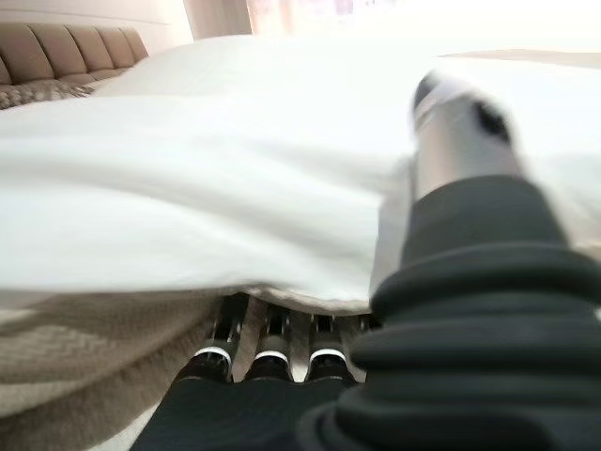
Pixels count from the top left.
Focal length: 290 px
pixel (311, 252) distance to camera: 9.1 cm
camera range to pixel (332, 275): 9.1 cm
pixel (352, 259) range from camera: 9.1 cm
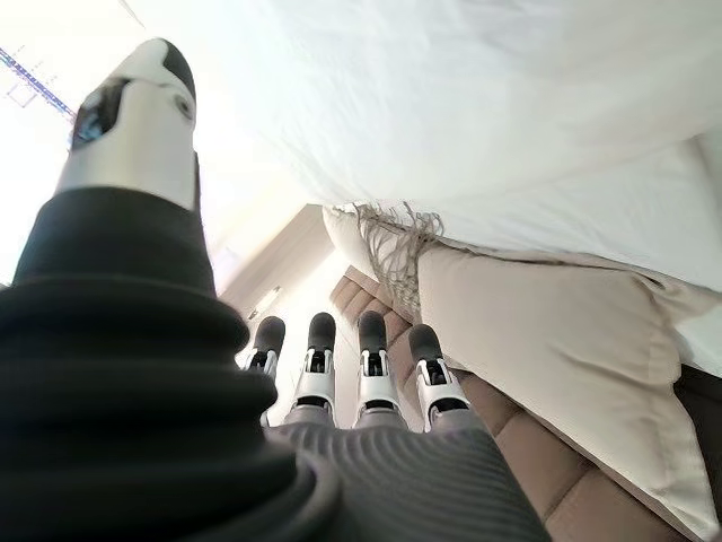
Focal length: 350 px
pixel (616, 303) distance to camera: 51.0 cm
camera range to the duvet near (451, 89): 46.2 cm
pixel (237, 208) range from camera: 330.6 cm
